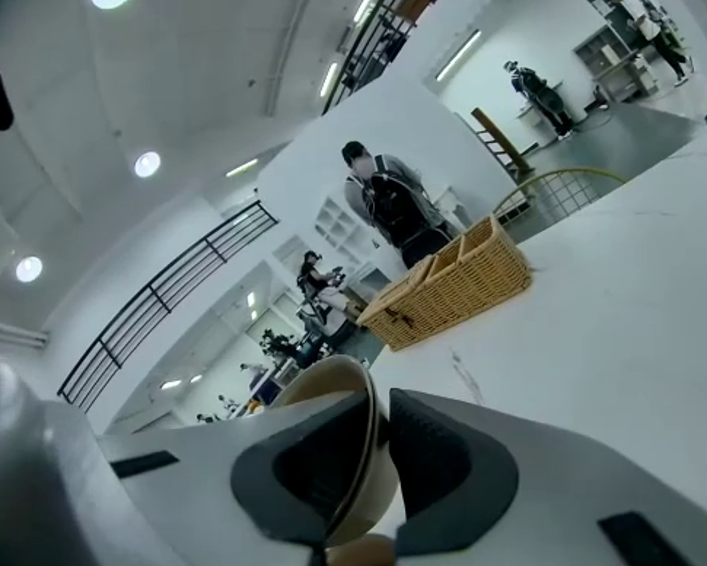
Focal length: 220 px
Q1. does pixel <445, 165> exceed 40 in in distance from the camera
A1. Yep.

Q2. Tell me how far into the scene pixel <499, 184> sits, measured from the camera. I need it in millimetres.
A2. 1890 mm.

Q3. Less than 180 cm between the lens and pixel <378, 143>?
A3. Nope.

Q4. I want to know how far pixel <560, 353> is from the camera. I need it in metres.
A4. 0.144 m.

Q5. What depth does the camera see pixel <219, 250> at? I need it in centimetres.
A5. 459.6 cm.

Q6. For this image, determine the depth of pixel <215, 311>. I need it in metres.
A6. 4.374 m.

